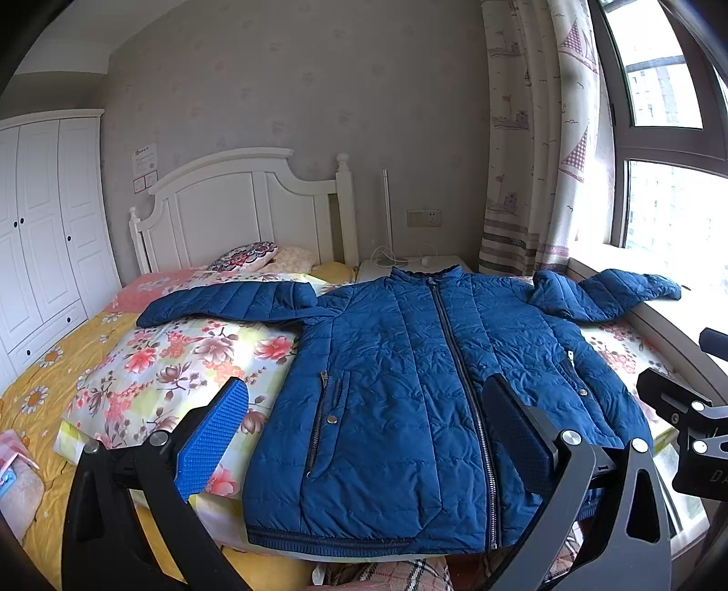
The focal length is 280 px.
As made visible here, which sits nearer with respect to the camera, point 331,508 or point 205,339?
point 331,508

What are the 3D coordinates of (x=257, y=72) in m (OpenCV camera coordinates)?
(-0.582, -1.222, 1.053)

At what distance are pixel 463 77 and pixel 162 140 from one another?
1.771 metres

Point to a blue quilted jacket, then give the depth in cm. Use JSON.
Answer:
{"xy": [401, 364], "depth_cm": 40.8}

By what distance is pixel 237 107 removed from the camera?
1138mm

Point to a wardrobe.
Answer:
(41,227)

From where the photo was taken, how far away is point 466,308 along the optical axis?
55.8 centimetres

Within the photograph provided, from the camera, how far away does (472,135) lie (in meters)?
1.151

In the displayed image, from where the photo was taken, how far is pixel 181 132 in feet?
3.885

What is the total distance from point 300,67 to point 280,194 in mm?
717

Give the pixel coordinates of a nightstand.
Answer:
[410,266]

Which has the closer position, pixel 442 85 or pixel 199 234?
pixel 442 85

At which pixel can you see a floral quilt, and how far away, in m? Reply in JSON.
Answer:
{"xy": [182, 364], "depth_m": 0.398}

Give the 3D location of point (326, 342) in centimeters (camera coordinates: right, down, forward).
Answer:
(-6.9, 7.3, 48.1)

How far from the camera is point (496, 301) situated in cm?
56.8

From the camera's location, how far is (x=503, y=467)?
0.746 ft

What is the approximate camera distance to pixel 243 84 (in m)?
1.081

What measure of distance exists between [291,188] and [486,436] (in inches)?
53.57

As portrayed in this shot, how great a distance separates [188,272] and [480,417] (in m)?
1.492

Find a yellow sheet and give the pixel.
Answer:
(68, 355)

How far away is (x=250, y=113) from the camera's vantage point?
115.9cm

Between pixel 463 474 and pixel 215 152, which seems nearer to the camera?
pixel 463 474
